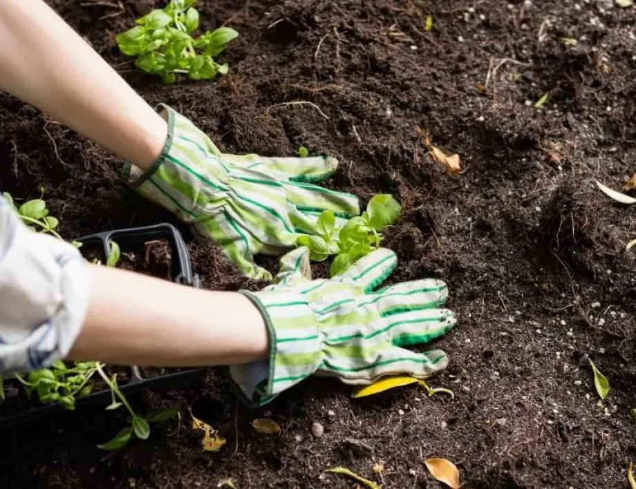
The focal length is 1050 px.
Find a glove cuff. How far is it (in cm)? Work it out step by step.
Location: (181, 170)
Edge pixels: (177, 215), (185, 117)
Size in pixels = √((185 - 177)² + (215 - 117)²) = 98 px
Actual size ≈ 10.2 cm
Distance = focal length · actual size / size in pixels = 1050 · 10.2 / 98 = 109.3 cm
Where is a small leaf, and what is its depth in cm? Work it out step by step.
Location: (384, 385)
Edge pixels: (351, 396), (416, 378)
Size in pixels = √((416 - 351)² + (396 - 378)²) = 67 px
Actual size ≈ 6.7 cm
Distance = focal length · actual size / size in pixels = 1050 · 6.7 / 67 = 105.0 cm
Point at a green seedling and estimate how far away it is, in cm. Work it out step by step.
Location: (351, 234)
Edge pixels: (310, 256), (401, 206)
Size in pixels = √((401 - 310)² + (256 - 206)²) = 104 px
Actual size ≈ 11.1 cm
Distance = focal length · actual size / size in pixels = 1050 · 11.1 / 104 = 112.1 cm
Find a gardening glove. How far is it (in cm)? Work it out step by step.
Location: (239, 195)
Edge pixels: (127, 164), (343, 224)
Size in pixels = √((343 - 127)² + (224 - 164)²) = 224 px
Actual size ≈ 23.7 cm
Distance = focal length · actual size / size in pixels = 1050 · 23.7 / 224 = 111.1 cm
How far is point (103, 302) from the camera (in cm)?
83.8
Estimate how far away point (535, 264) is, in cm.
113.5
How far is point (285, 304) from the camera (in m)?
0.98
